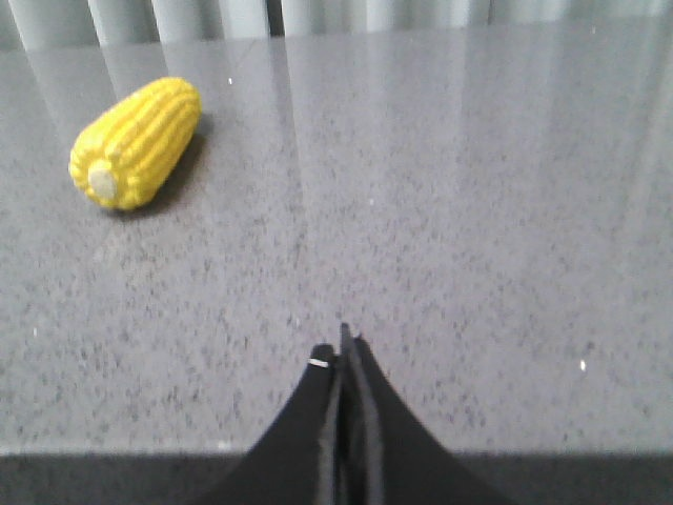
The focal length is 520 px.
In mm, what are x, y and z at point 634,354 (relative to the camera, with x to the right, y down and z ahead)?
(112, 42, 194)

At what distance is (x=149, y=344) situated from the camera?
0.701 feet

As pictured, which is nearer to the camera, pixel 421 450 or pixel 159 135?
pixel 421 450

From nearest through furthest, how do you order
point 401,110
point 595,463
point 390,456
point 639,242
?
point 390,456
point 595,463
point 639,242
point 401,110

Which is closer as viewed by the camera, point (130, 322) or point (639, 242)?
point (130, 322)

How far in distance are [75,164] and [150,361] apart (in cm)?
14.1

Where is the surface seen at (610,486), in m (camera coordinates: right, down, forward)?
(0.089, 0.079, 0.167)

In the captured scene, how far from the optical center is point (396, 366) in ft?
0.643

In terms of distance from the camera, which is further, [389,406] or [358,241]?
[358,241]

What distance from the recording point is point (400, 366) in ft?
0.643

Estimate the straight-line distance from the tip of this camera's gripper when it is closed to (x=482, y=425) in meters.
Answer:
0.078

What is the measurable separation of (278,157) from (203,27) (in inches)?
17.80

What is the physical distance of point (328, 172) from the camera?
34.2 cm

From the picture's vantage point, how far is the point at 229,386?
0.192 meters

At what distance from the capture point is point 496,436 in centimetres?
16.9

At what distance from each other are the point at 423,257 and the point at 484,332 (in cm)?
5.6

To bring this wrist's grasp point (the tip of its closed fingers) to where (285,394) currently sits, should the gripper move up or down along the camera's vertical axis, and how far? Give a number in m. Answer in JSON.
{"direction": "down", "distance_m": 0.024}

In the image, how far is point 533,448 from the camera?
16.5cm

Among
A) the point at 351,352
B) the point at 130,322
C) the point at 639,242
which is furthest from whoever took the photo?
the point at 639,242

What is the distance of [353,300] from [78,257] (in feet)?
0.493

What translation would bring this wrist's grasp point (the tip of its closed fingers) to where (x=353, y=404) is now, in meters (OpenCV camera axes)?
(0.000, -0.004, -0.029)

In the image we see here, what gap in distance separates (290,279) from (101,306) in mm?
86

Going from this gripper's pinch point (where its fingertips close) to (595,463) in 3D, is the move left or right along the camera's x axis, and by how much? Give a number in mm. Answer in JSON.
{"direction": "right", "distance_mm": 79}

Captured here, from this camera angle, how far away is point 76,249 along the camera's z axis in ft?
0.917

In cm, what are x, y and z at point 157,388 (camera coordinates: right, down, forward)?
(-6.5, 5.5, 19.4)

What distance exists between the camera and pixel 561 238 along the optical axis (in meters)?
0.260

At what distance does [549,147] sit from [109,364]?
0.980 feet
